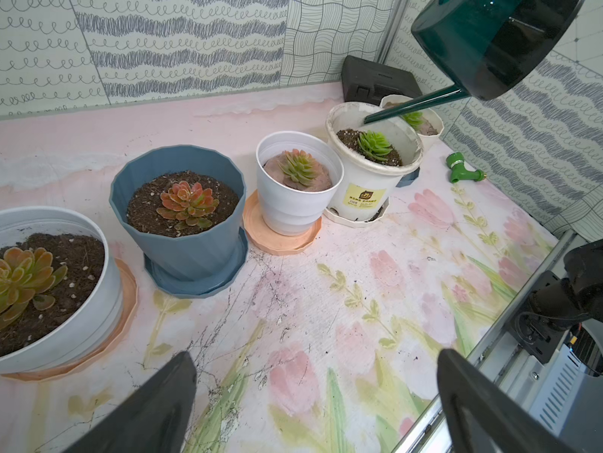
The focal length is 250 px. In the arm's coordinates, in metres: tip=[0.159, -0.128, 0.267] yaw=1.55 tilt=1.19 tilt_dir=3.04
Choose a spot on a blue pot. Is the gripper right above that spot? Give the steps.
Blue pot: pixel (194, 243)
Going straight down, the gripper lands at: (272, 423)
Gap right in the image ≈ -0.102 m
Gap up in the image ≈ 0.131 m
Image right, in the arm's axes = (cos(yaw), sin(yaw)) = (cos(1.55), sin(1.55)) = (0.021, 1.000)
Image up, in the arm's axes = (-sin(yaw), cos(yaw)) = (-1.000, 0.021)
Move = gap right × image right + gap up × image up = -0.102 × (0.021, 1.000) + 0.131 × (-1.000, 0.021) = (-0.133, -0.099) m
Goal = tip + move = (0.159, -0.128) + (-0.133, -0.099) = (0.026, -0.227) m
Length of the move = √((-0.133)² + (-0.099)²) = 0.166 m
Lined up (within 0.02 m)? 0.166 ≥ 0.02, so no
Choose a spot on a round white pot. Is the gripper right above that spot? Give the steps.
Round white pot: pixel (77, 333)
Going straight down, the gripper lands at: (272, 423)
Gap right in the image ≈ -0.177 m
Gap up in the image ≈ 0.049 m
Image right, in the arm's axes = (cos(yaw), sin(yaw)) = (cos(1.55), sin(1.55)) = (0.021, 1.000)
Image up, in the arm's axes = (-sin(yaw), cos(yaw)) = (-1.000, 0.021)
Move = gap right × image right + gap up × image up = -0.177 × (0.021, 1.000) + 0.049 × (-1.000, 0.021) = (-0.053, -0.176) m
Goal = tip + move = (0.159, -0.128) + (-0.053, -0.176) = (0.106, -0.304) m
Length of the move = √((-0.053)² + (-0.176)²) = 0.184 m
Lined up (within 0.02 m)? 0.184 ≥ 0.02, so no
